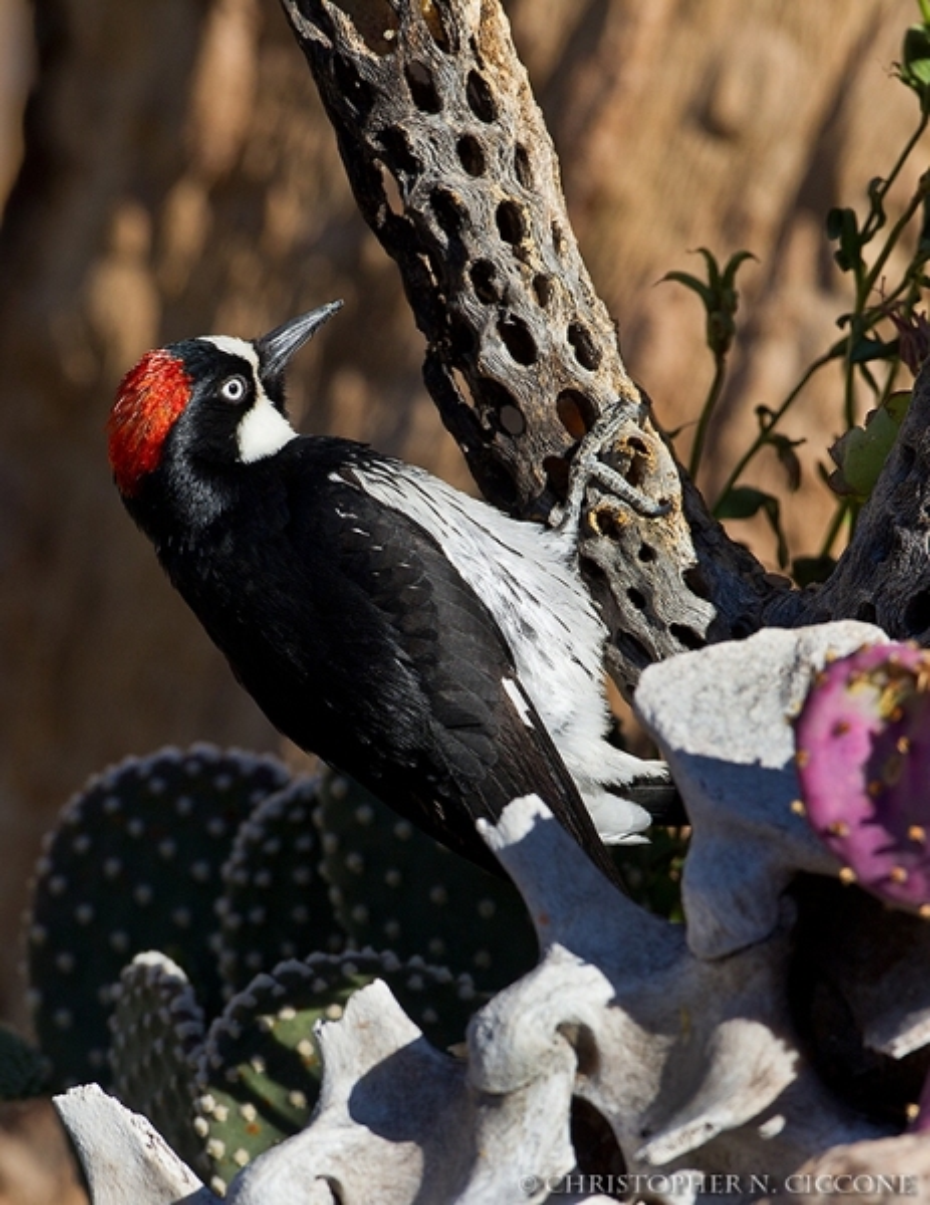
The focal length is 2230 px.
[INFO] true width of the acorn woodpecker: 7.1 centimeters
[INFO] est. distance the acorn woodpecker at (x=374, y=601) to the prickly pear cactus pad at (x=133, y=890): 12.5 centimeters
[INFO] depth at the acorn woodpecker: 52.9 centimeters
